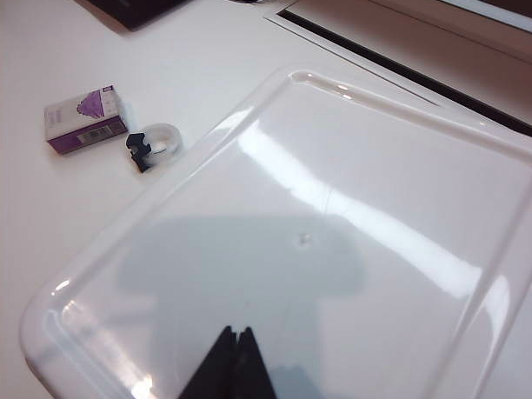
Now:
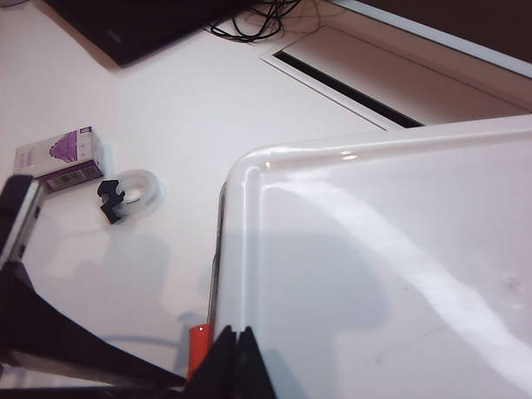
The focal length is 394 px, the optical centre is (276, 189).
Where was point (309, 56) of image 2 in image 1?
[311, 14]
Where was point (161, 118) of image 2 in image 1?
[175, 77]
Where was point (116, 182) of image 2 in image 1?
[142, 134]
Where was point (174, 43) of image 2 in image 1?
[179, 6]
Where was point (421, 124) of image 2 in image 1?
[420, 74]
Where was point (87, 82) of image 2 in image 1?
[99, 46]
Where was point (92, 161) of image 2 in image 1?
[118, 116]
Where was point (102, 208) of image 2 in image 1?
[132, 158]
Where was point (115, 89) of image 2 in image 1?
[127, 52]
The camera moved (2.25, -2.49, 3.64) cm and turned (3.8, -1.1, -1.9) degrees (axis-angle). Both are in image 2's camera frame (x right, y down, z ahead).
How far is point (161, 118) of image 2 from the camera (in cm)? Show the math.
In image 1: (175, 77)
Lens distortion: small
Corrected for the turn = (175, 77) rotated by (-3.8, 1.1, 1.9) degrees = (188, 102)
Disparity in x = 188 - 161 = 27 px
Pixels from centre = 188 - 276 = -88 px
Depth = (focal length · move right - pixels from centre · move ahead) / disparity = (394 · 2.25 - (-88) · 3.64) / 27 = (886.5 - (-320.32)) / 27 = 1206.82 / 27 = 44.7 cm
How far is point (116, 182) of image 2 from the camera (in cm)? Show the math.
In image 1: (142, 134)
Lens distortion: small
Corrected for the turn = (142, 134) rotated by (-3.8, 1.1, 1.9) degrees = (153, 156)
Disparity in x = 153 - 116 = 37 px
Pixels from centre = 153 - 276 = -123 px
Depth = (focal length · move right - pixels from centre · move ahead) / disparity = (394 · 2.25 - (-123) · 3.64) / 37 = (886.5 - (-447.72)) / 37 = 1334.22 / 37 = 36.1 cm
